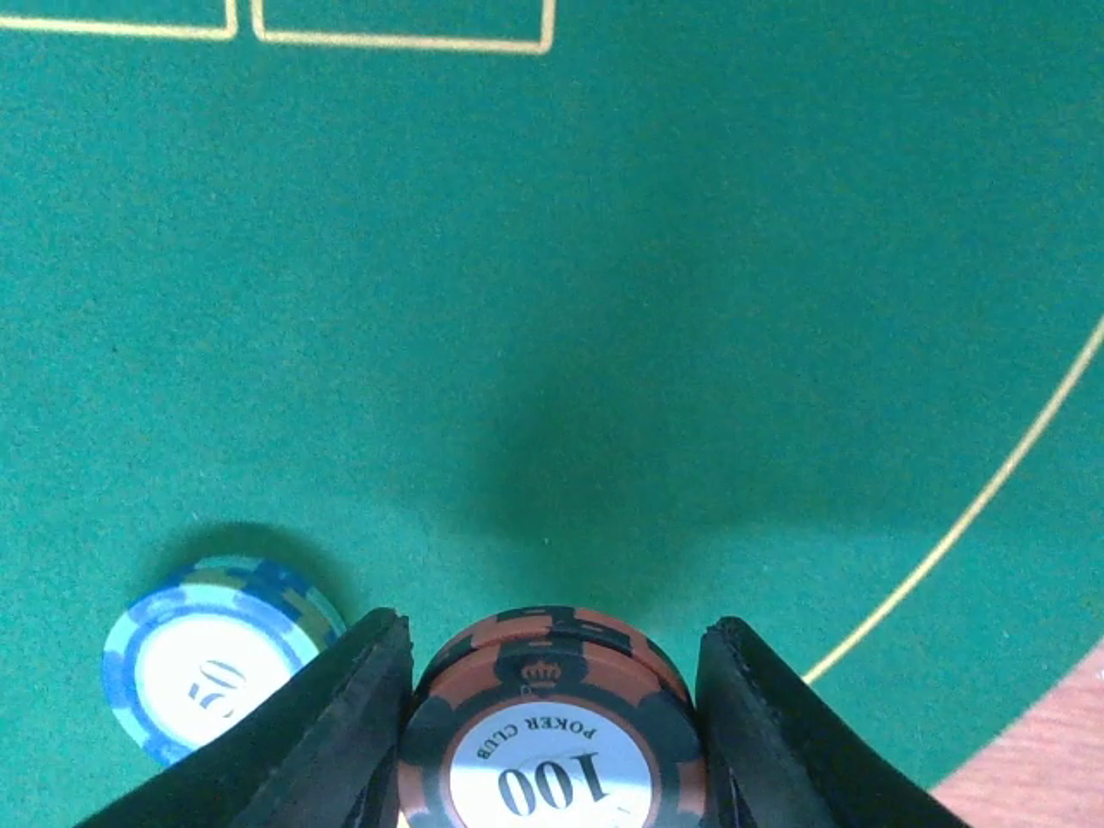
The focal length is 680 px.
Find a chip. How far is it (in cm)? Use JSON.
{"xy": [219, 637], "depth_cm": 11.1}
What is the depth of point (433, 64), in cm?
9.7
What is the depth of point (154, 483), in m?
0.115
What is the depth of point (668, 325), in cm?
10.6
